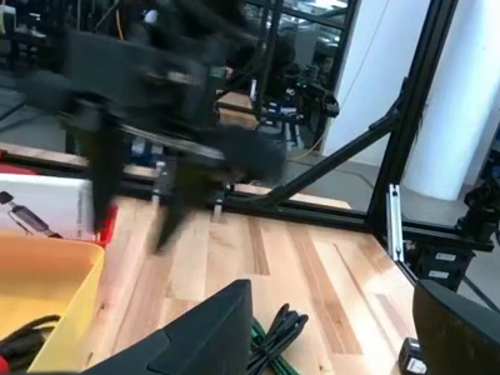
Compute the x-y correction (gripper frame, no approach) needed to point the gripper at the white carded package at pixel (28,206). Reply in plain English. To line the gripper up with the white carded package at pixel (28,206) in its own frame, it should move 29.3 cm left and 6.6 cm down.
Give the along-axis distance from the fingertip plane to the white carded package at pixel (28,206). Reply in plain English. The fingertips would come level with the white carded package at pixel (28,206) after a forward move of 30.4 cm.
